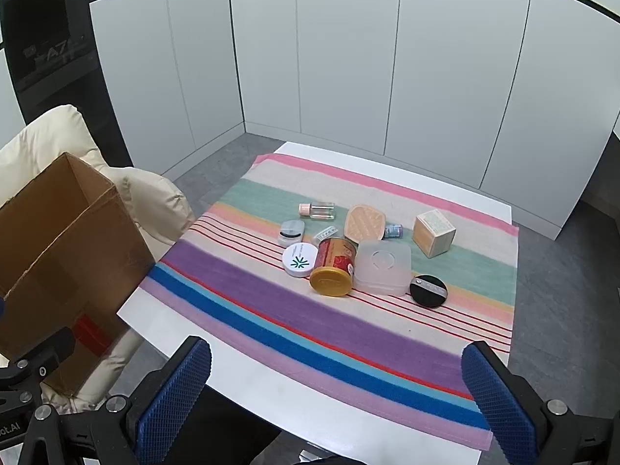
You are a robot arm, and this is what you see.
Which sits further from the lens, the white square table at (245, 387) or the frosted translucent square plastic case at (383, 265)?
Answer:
It would be the frosted translucent square plastic case.
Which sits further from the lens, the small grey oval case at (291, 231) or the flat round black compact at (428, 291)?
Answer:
It would be the small grey oval case.
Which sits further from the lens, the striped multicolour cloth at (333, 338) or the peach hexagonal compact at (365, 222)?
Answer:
It would be the peach hexagonal compact.
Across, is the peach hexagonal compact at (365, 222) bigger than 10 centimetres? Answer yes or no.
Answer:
No
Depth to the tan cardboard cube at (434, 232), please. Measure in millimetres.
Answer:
The camera is 424 millimetres from the tan cardboard cube at (434, 232).
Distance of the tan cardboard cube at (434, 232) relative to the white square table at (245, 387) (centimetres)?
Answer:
Roughly 33.3 centimetres.
